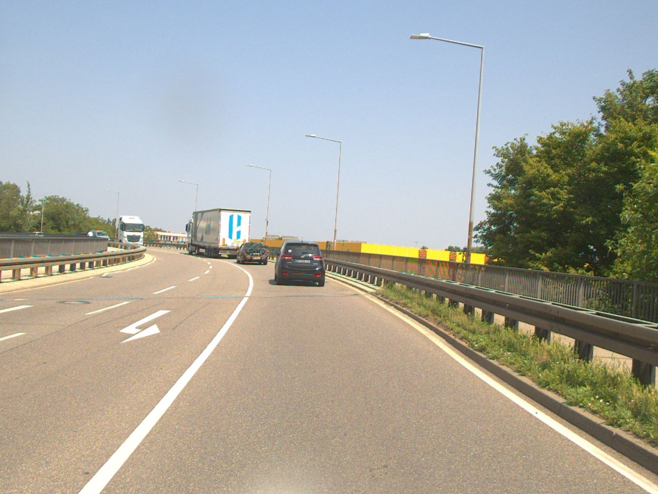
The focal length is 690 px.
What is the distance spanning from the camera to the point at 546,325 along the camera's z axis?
847 cm

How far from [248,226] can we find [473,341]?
154 ft

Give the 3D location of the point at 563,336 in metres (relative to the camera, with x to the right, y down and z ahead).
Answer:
(2.79, 1.02, 8.30)

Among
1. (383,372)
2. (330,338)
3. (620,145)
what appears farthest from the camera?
(620,145)

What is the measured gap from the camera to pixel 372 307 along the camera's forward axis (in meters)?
17.4

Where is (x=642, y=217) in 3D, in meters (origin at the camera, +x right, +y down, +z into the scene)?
(5.85, -0.52, 13.04)

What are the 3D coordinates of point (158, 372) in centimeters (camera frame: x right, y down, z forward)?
(-203, 142, 816)

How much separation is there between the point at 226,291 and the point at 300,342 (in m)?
10.8

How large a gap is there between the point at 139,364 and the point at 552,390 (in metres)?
4.89

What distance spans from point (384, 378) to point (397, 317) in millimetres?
7164

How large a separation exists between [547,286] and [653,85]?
11663 mm

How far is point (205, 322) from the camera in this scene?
13269 millimetres

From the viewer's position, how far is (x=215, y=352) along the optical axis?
32.2 feet

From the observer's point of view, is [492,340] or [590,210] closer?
[492,340]

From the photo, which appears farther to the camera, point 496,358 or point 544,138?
point 544,138

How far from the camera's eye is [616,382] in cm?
681

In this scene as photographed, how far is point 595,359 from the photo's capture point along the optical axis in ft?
25.9

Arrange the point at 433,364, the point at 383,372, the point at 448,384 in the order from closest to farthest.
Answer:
the point at 448,384 → the point at 383,372 → the point at 433,364

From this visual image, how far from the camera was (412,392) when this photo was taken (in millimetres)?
7298

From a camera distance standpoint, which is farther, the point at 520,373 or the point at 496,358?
the point at 496,358

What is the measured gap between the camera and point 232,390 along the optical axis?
7305 mm

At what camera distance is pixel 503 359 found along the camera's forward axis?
8.64 m

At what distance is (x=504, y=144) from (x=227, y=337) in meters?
17.1
